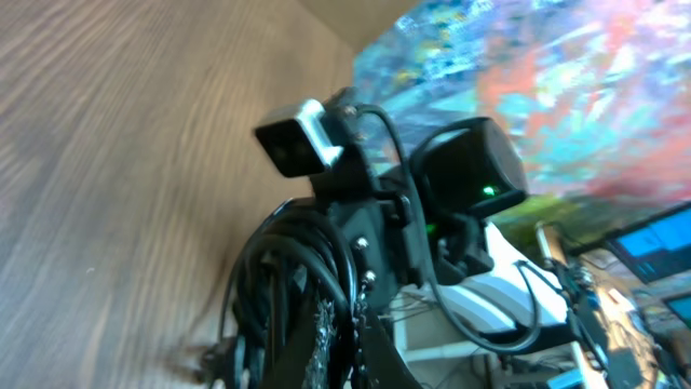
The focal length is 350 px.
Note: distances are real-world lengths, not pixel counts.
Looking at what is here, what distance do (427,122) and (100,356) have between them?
90.9cm

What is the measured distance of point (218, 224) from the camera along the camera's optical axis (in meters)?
0.401

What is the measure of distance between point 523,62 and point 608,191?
0.660 metres

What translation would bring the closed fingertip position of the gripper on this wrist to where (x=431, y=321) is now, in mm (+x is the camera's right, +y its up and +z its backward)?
(428, -604, -1670)

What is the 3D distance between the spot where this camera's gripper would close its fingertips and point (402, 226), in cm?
12.7

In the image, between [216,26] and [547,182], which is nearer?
[216,26]

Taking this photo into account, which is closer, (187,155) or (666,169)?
(187,155)

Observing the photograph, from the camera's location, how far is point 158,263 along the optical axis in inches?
13.39

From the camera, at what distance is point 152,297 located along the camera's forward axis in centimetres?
32.5

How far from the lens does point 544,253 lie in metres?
1.291

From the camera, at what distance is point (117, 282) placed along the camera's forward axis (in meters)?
0.310

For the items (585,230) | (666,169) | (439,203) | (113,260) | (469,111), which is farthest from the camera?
(585,230)

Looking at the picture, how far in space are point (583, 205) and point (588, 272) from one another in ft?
0.873

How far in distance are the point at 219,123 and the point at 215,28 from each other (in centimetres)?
16.9

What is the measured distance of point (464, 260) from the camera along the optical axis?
1.011 ft

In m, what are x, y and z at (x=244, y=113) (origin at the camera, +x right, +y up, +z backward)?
(-0.144, 0.114, -0.494)

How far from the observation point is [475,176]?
24.6 centimetres

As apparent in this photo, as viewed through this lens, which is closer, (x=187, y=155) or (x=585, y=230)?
(x=187, y=155)

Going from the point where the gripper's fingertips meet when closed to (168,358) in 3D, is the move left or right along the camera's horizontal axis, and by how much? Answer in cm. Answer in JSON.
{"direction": "left", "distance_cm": 16.0}

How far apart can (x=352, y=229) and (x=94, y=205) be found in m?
0.269

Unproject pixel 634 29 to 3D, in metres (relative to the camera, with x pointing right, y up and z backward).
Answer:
(0.611, 0.351, -0.738)

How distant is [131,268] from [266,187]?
0.626ft

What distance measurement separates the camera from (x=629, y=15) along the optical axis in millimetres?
719

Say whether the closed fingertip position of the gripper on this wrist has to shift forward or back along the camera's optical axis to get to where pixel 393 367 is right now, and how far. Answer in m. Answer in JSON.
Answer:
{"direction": "back", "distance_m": 0.035}

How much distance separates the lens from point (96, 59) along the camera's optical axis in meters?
0.376

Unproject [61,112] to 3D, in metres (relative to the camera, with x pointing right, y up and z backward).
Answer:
(-0.273, 0.078, -0.331)

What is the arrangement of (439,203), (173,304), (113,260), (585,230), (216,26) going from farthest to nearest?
(585,230)
(216,26)
(173,304)
(113,260)
(439,203)
